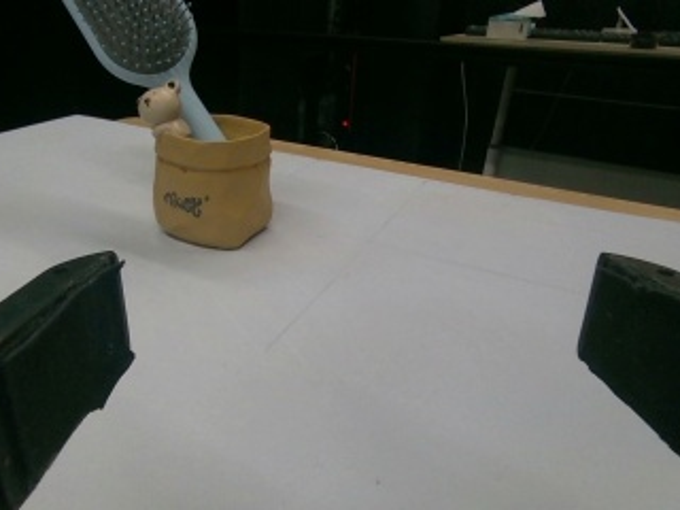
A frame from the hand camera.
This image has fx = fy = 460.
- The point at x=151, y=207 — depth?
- approximately 0.375 meters
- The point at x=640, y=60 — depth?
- approximately 0.943 meters
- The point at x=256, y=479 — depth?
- approximately 0.167 meters
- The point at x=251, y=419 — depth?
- approximately 0.190 meters
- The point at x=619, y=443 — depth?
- approximately 0.189 meters
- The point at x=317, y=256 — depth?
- approximately 0.315 meters
